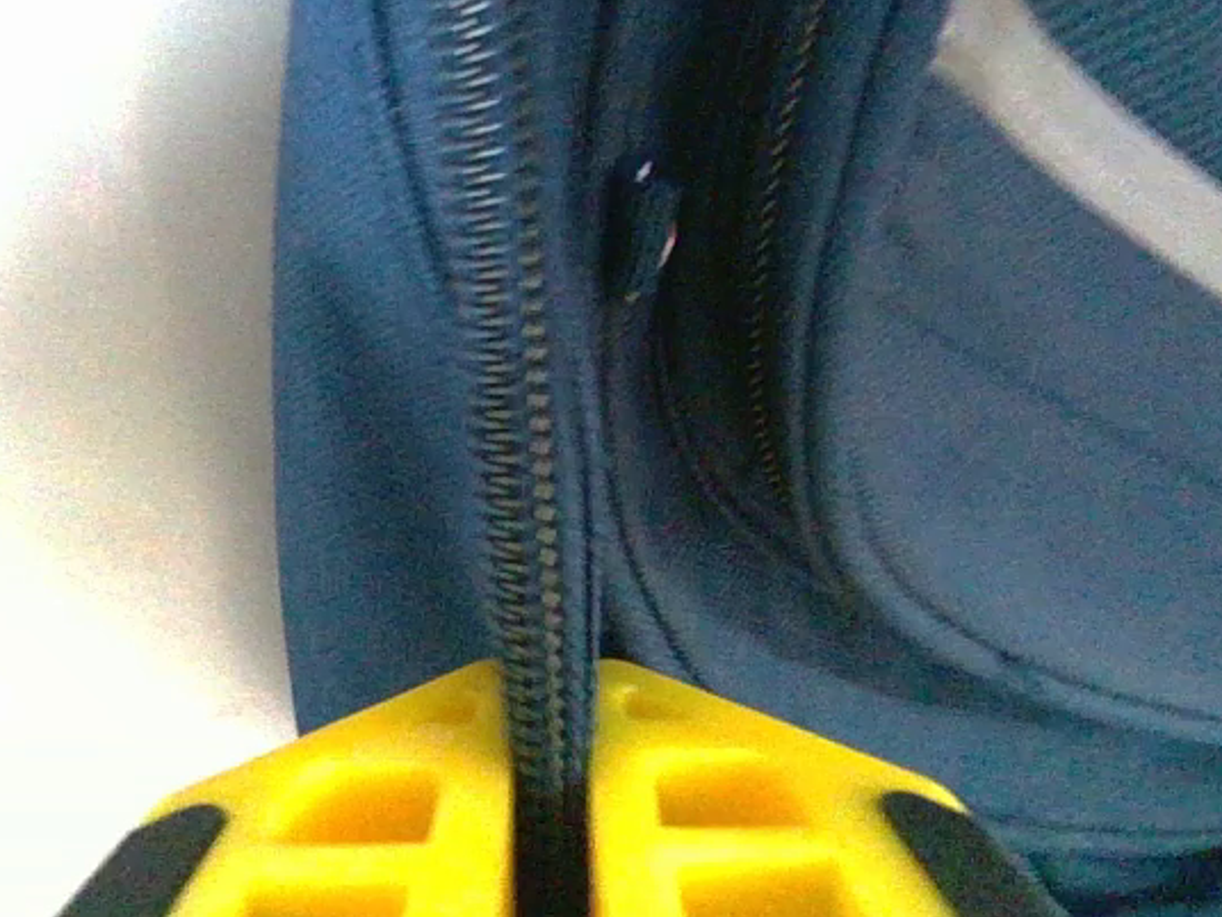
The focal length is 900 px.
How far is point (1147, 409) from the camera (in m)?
0.13
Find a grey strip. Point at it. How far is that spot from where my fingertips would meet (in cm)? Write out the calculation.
Where the fingertips would meet: at (551, 706), depth ~ 9.4 cm
Grey strip: at (1070, 128), depth ~ 11.0 cm
Ahead = object depth - fingertip depth = 11.0 - 9.4 = 1.6 cm
Right of the fingertips ~ 6.5 cm
Down from the fingertips ~ -6.5 cm
Distance = sqrt(ahead**2 + right**2 + down**2) = sqrt(1.6**2 + 6.5**2 + (-6.5)**2) = 9.3 cm
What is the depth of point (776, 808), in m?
0.07
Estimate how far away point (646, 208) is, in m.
0.10
